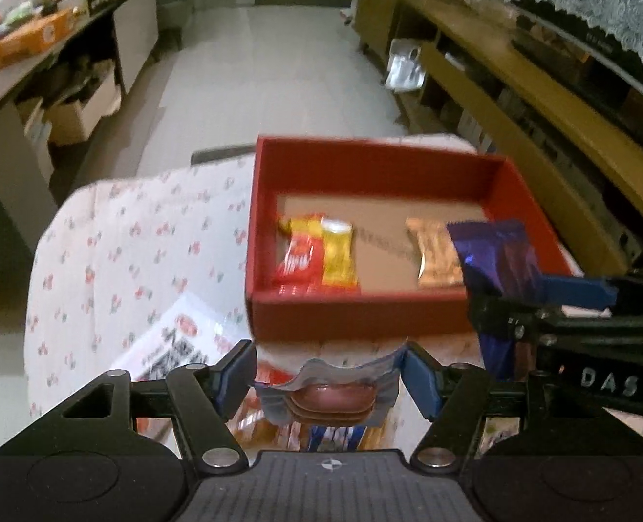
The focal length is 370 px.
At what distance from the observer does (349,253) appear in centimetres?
32.6

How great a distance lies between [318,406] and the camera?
12.6 centimetres

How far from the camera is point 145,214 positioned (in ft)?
1.156

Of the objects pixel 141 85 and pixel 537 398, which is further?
pixel 141 85

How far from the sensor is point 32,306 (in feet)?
0.868

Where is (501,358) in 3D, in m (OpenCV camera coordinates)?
(0.086, 0.047, 0.157)

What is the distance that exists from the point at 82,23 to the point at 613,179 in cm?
97.0

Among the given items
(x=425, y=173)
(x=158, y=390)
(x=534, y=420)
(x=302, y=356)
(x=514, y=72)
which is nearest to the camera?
(x=534, y=420)

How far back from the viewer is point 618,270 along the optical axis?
0.340 metres

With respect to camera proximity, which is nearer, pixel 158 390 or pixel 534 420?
pixel 534 420

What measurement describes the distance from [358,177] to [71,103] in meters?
0.660

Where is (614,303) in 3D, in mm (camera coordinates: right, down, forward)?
(157, 23, 149)

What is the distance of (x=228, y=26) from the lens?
166.0 centimetres

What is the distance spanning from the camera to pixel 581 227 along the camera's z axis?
1.315ft

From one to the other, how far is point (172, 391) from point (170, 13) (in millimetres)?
1672

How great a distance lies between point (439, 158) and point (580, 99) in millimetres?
390

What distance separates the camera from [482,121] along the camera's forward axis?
59.9 cm

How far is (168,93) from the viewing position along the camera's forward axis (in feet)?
3.620

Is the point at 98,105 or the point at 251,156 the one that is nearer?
the point at 251,156

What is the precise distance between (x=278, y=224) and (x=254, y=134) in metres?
0.711

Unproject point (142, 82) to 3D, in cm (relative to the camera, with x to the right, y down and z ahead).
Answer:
(-68.3, -67.8, 115.5)

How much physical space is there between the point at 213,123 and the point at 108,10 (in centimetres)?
47.1

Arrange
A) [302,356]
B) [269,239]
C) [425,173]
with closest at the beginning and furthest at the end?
[302,356] → [269,239] → [425,173]
